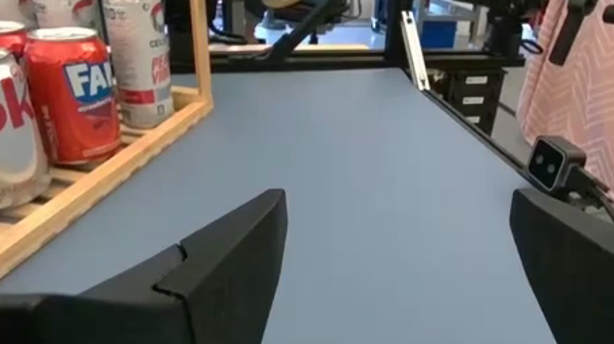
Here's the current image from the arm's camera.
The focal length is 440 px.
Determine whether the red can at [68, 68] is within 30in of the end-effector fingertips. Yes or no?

yes

